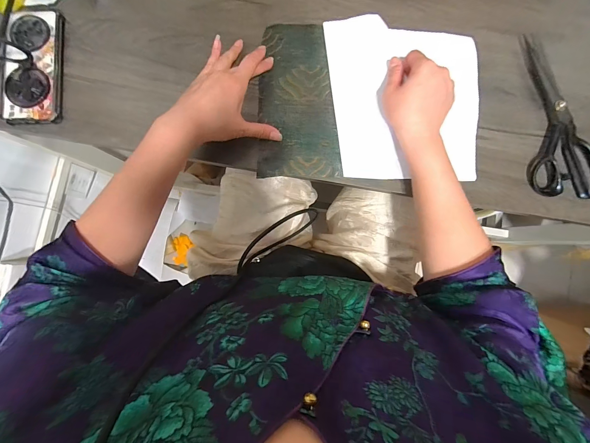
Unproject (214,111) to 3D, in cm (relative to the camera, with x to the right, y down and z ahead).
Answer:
(-9.6, -13.1, 33.0)

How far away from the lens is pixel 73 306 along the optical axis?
26.1cm

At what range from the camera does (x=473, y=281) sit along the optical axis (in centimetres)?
30.6

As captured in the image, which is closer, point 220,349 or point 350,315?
point 220,349

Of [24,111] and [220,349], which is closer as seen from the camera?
[220,349]

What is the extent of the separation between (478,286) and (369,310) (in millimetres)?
130

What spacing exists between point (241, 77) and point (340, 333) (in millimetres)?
317

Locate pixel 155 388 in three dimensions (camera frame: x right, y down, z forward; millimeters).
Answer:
(-98, 118, 195)

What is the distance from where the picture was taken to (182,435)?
15.8 centimetres

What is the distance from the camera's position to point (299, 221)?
0.520m

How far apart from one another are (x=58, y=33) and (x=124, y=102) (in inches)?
5.54

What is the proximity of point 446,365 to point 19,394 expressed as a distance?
0.317 metres

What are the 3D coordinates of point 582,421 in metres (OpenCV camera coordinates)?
(0.207, 0.143, 0.199)

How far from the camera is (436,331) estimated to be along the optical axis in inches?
10.47

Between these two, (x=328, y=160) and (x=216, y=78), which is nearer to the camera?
(x=216, y=78)

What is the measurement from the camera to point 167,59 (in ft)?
1.323

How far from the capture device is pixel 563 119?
0.393 m

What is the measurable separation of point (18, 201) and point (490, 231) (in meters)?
1.359

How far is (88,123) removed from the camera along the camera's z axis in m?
0.398

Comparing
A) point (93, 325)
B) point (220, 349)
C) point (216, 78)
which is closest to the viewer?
point (220, 349)

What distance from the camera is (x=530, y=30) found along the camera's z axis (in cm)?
41.1

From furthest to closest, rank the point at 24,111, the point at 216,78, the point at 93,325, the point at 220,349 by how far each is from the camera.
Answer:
the point at 24,111 → the point at 216,78 → the point at 93,325 → the point at 220,349
